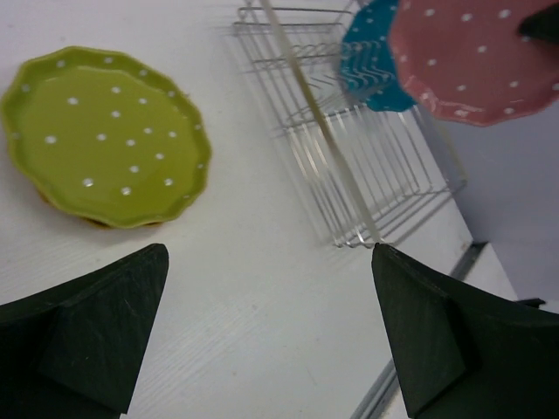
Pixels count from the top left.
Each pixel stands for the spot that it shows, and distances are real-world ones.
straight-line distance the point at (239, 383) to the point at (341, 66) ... 55.5 cm
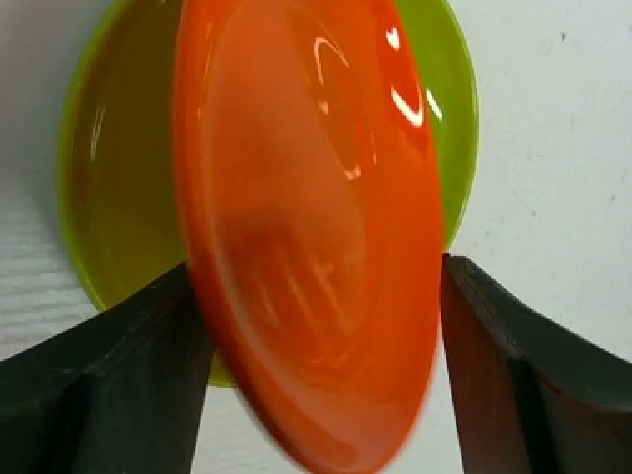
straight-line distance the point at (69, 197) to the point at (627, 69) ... 26.8 cm
